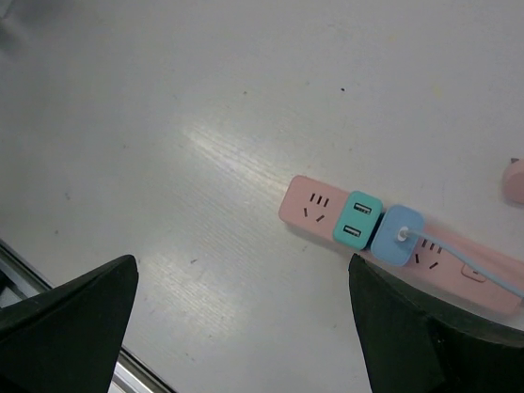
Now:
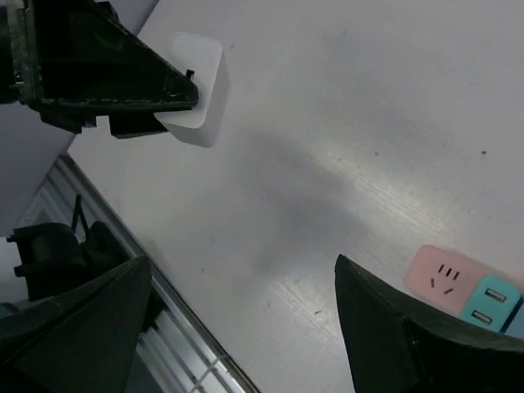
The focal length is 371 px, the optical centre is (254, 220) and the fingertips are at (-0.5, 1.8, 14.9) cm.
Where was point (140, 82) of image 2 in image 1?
out of view
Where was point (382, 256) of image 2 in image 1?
[256, 192]
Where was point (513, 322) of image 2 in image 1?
[378, 230]
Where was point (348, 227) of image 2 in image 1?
[221, 167]
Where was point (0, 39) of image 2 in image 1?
out of view
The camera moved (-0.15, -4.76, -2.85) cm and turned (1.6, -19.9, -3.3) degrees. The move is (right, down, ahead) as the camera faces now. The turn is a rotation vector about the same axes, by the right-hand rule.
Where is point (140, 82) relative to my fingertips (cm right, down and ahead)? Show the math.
In image 1: out of view, so can't triangulate
Depth by eye ≈ 20.5 cm
Right of the camera = (x − centre x) × depth / focal length = (140 − 254) × 20.5 / 371 = -6.3 cm
Down from the camera = (y − centre y) × depth / focal length = (82 − 220) × 20.5 / 371 = -7.6 cm
Offset = (right, down, depth) − fingertips = (-6.3, -7.6, 20.5) − (-0.5, 1.8, 14.9) = (-5.8, -9.4, 5.6) cm
Between the fingers? no
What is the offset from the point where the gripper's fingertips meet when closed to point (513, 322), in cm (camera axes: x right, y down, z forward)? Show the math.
In image 1: (378, 230)
Lens distortion: small
With the camera's turn undone = (378, 230) rotated by (-1.6, 19.9, 3.3) degrees = (547, 257)
Shift in y = 257 − 322 = -65 px
Pixels from centre = 257 − 220 = 37 px
Depth = (focal length × move down − pixels from centre × move ahead) / shift = (371 × (-4.76) − 37 × (-2.85)) / (-65) = (-1765.96 − (-105.45)) / (-65) = -1660.51 / (-65) = 25.5 cm
Right of the camera ≈ 18.1 cm
Down from the camera ≈ 7.1 cm
Offset = (right, down, depth) − fingertips = (18.1, 7.1, 25.5) − (-0.5, 1.8, 14.9) = (18.6, 5.3, 10.6) cm
Between the fingers? no
